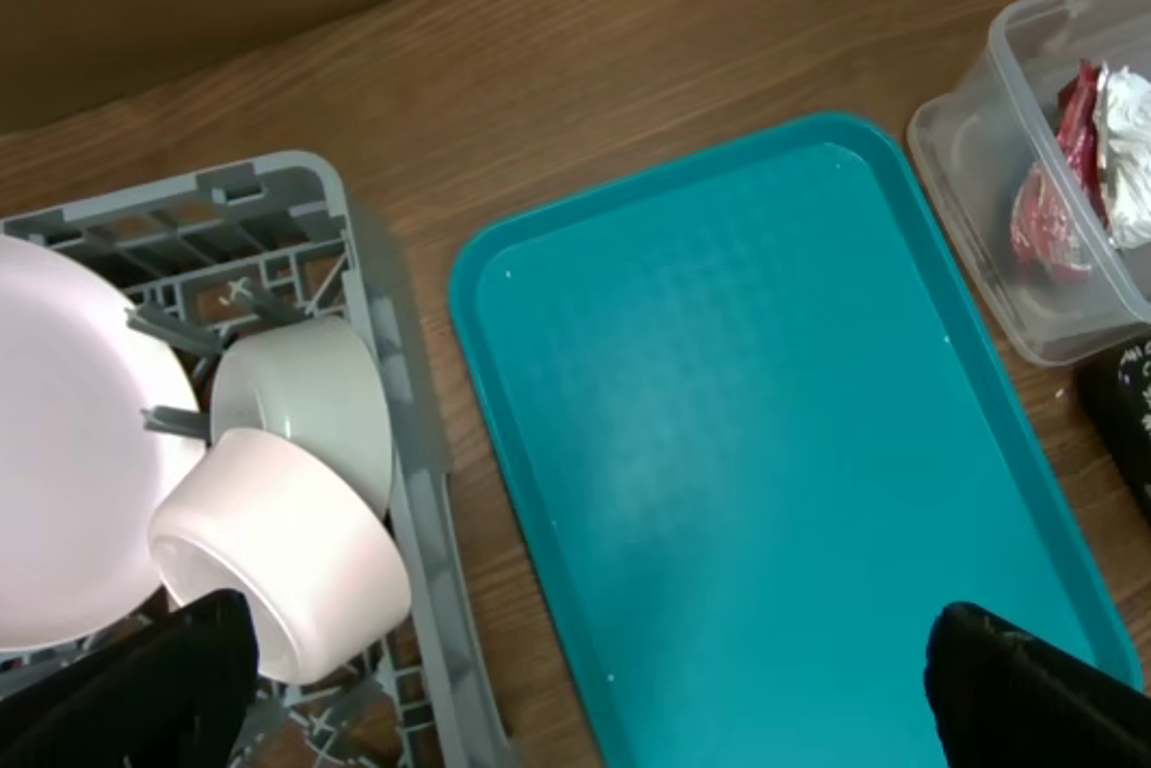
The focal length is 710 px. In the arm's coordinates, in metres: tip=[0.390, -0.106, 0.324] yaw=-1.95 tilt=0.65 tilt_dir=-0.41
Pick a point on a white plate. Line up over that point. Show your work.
White plate: pixel (9, 422)
Where the gripper would land: (579, 542)
Gap right in the image ≈ -0.265 m
Gap up in the image ≈ 0.055 m
Image right, in the arm's axes = (cos(yaw), sin(yaw)) = (cos(-1.95), sin(-1.95)) = (-0.370, -0.929)
Image up, in the arm's axes = (-sin(yaw), cos(yaw)) = (0.929, -0.370)
Move = gap right × image right + gap up × image up = -0.265 × (-0.370, -0.929) + 0.055 × (0.929, -0.370) = (0.149, 0.226) m
Target = tip + move = (0.390, -0.106) + (0.149, 0.226) = (0.539, 0.120) m
Distance to move = √(0.149² + 0.226²) = 0.271 m
Lined up before the move (within 0.02 m)? 0.271 ≥ 0.02, so no
